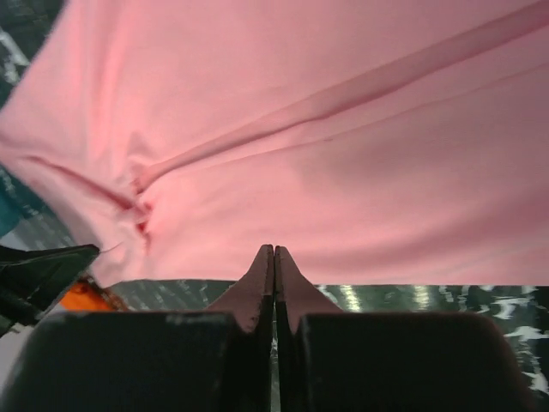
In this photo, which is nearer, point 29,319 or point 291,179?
point 291,179

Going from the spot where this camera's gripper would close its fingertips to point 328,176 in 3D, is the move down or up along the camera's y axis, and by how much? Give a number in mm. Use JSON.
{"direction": "up", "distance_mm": 36}

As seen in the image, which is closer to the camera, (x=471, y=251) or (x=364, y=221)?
(x=471, y=251)

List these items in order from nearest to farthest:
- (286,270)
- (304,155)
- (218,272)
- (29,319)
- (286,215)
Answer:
1. (286,270)
2. (304,155)
3. (286,215)
4. (218,272)
5. (29,319)

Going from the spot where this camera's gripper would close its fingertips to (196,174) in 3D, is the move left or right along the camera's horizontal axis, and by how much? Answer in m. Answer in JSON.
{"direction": "left", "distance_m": 0.050}

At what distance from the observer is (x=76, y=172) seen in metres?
0.299

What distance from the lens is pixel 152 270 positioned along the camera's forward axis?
1.135 ft

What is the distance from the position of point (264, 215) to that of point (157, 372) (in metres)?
0.176

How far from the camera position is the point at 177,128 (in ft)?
0.654

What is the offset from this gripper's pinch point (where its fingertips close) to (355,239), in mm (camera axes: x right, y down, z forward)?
(44, -3, 33)

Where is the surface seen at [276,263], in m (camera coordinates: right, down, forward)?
(0.000, 0.019, 0.121)

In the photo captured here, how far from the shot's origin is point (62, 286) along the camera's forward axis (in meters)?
0.358

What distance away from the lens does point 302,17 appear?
0.128 meters

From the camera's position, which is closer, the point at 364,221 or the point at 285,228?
the point at 364,221

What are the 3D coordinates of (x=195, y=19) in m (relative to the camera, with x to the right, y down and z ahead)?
(-0.038, -0.087, 0.153)

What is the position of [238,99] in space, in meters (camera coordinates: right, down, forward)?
(-0.020, -0.055, 0.167)

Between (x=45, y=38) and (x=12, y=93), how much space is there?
9.6cm

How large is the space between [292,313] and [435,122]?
0.307 ft

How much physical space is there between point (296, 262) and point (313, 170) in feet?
0.239

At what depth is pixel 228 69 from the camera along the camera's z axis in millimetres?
160

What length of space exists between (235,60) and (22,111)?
0.241 m

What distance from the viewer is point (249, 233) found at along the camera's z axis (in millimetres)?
224

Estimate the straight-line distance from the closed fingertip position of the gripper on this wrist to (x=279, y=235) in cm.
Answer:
6.2

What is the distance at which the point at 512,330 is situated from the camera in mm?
165

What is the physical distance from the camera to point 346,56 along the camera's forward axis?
0.128 m

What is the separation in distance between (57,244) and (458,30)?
0.597 meters

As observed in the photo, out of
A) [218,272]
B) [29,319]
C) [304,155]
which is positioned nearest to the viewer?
[304,155]
